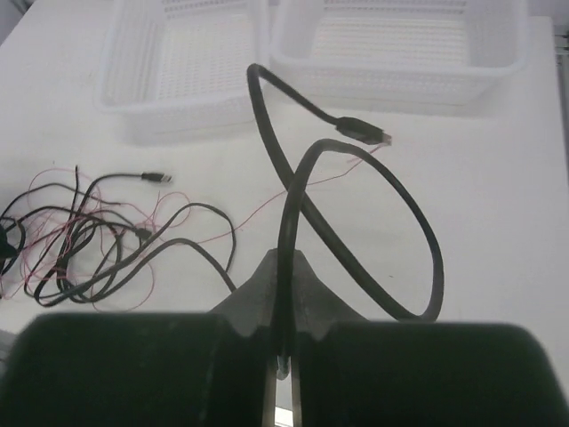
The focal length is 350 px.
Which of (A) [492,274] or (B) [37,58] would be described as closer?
(A) [492,274]

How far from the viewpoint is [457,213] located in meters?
0.473

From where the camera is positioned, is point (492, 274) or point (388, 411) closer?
point (388, 411)

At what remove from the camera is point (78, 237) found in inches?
20.86

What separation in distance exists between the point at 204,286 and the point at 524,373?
1.539 feet

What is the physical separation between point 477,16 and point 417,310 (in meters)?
0.515

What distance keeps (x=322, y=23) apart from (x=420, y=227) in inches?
17.21

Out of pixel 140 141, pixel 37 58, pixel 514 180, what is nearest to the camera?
pixel 514 180

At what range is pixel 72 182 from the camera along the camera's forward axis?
0.577 meters

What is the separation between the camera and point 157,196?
544 millimetres

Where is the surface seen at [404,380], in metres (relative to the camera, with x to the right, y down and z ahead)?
(0.011, 0.014, 0.031)

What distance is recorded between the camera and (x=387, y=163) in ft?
1.704

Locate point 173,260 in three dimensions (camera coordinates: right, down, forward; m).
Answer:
(-0.160, 0.060, 0.496)

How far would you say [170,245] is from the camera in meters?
0.506

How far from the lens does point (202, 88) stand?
621 millimetres

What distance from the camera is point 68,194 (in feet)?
1.863

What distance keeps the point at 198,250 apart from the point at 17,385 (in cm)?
47.6
